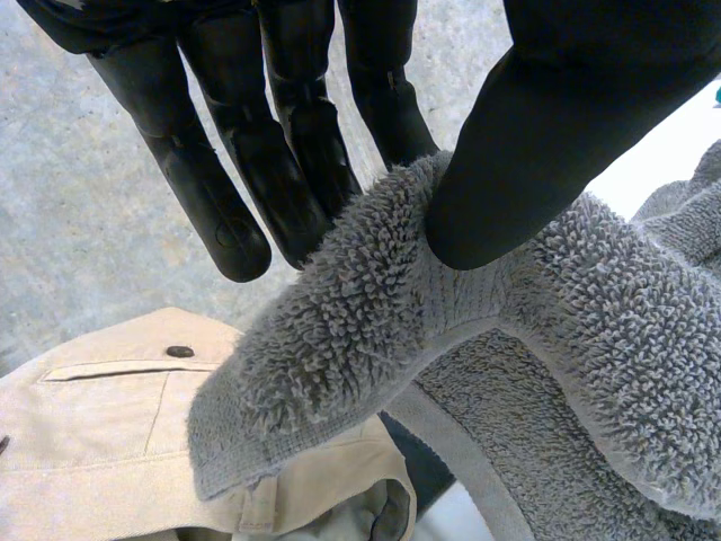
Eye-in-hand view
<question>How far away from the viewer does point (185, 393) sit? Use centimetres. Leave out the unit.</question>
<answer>22.3</answer>
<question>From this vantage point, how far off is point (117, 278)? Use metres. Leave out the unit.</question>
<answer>0.562</answer>
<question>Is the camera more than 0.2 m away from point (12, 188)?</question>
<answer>Yes.</answer>
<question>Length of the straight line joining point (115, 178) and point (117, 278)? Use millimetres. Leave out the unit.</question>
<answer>126</answer>
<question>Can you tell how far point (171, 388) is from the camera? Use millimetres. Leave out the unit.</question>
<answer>227</answer>
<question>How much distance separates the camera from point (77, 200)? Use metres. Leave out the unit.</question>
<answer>0.522</answer>
